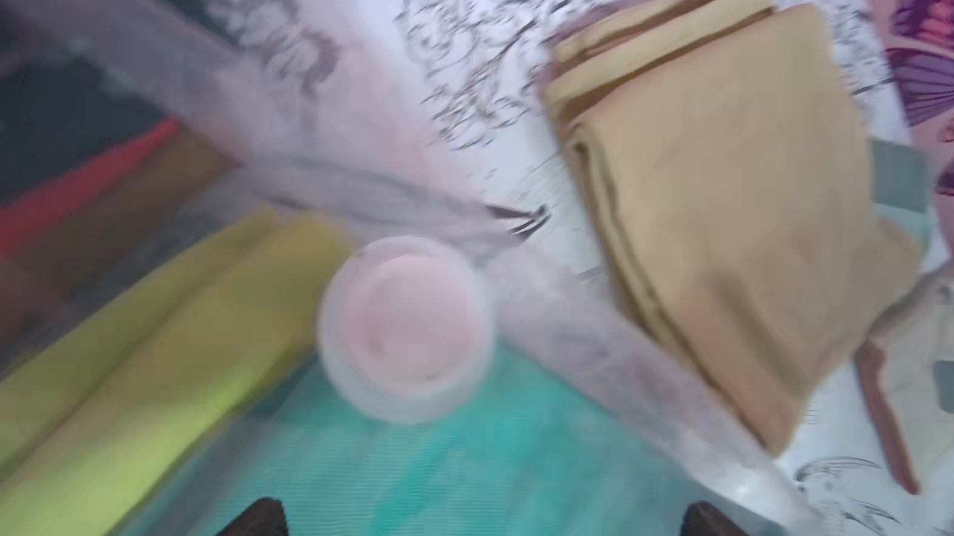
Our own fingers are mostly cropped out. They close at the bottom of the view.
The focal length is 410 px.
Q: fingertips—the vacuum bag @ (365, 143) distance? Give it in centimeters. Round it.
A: The Euclidean distance from the gripper fingertips to the vacuum bag @ (365, 143) is 20cm.
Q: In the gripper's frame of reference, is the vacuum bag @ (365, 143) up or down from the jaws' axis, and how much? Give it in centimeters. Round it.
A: The TCP, moving up or down in the gripper's own frame to center on the vacuum bag @ (365, 143), needs to go 5cm up.
